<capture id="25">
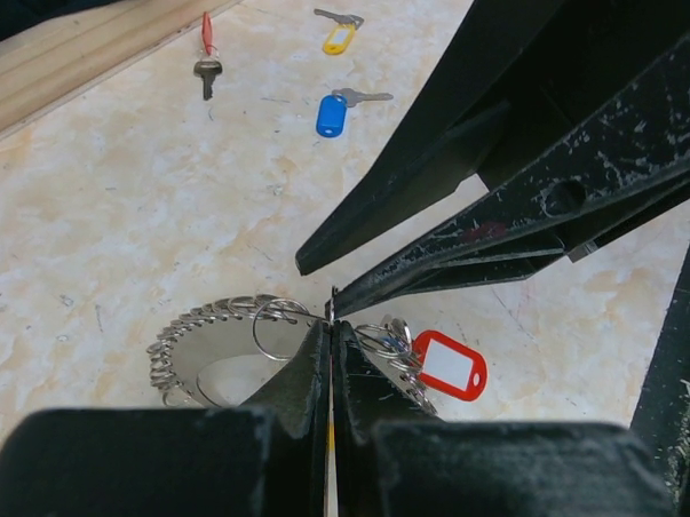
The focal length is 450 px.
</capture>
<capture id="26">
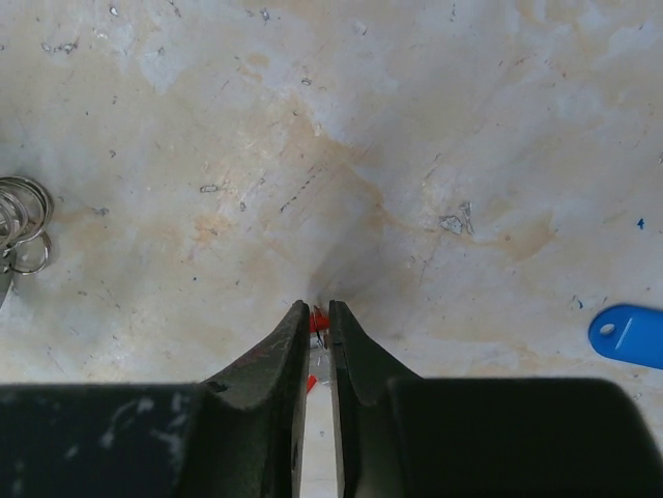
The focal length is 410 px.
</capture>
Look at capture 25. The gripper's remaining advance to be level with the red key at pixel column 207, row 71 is 31 centimetres.
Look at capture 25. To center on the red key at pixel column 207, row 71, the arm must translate left.
